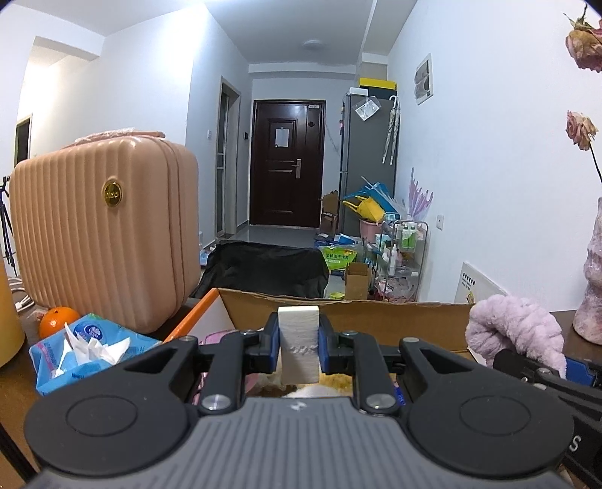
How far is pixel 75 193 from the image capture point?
238 mm

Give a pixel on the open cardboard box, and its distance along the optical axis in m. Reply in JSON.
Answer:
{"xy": [376, 312], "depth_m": 0.288}

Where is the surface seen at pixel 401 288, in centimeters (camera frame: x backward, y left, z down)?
(-189.7, -72.2, 26.6)

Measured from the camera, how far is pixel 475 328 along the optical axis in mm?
156

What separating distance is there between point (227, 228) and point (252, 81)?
8.154 ft

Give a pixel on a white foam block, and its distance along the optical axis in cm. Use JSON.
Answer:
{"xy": [298, 331], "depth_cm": 12.5}

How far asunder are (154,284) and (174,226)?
0.07m

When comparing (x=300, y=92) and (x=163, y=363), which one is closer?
(x=163, y=363)

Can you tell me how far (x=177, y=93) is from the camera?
214.3 centimetres

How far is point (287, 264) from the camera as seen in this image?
109.4cm

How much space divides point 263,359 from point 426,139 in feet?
6.88

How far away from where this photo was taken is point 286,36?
278.3 centimetres

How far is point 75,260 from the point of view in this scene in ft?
0.86

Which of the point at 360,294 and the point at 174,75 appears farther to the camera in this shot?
the point at 174,75

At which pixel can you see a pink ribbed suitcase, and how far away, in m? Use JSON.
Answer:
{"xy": [105, 233], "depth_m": 0.250}

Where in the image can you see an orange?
(58, 320)

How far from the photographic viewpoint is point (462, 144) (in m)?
1.23

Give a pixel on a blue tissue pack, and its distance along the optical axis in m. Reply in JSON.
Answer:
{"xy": [90, 346], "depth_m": 0.170}

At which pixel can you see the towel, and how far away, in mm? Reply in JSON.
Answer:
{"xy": [516, 331], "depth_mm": 121}

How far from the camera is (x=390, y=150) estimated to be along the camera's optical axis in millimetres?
2602

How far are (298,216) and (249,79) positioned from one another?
2.43m

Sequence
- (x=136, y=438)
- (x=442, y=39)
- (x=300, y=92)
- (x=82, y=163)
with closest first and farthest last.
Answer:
(x=136, y=438), (x=82, y=163), (x=442, y=39), (x=300, y=92)

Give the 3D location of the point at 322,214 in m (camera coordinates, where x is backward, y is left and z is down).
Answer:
(-4.145, -0.338, -0.530)
